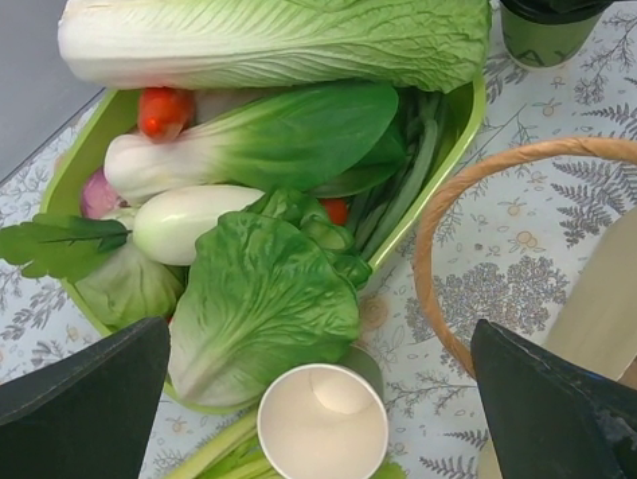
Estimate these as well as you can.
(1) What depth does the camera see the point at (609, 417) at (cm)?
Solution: I'd estimate 7.8 cm.
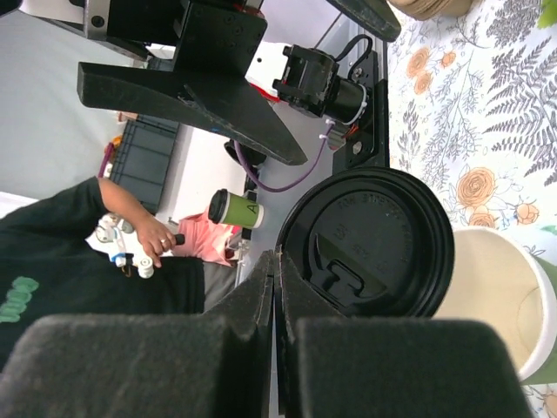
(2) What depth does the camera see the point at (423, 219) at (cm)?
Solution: I'd estimate 15.4 cm.
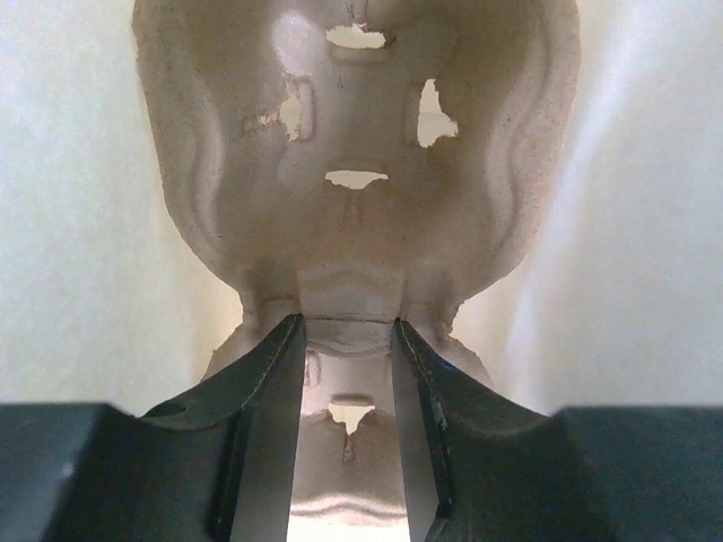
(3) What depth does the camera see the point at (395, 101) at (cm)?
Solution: I'd estimate 13.9 cm.
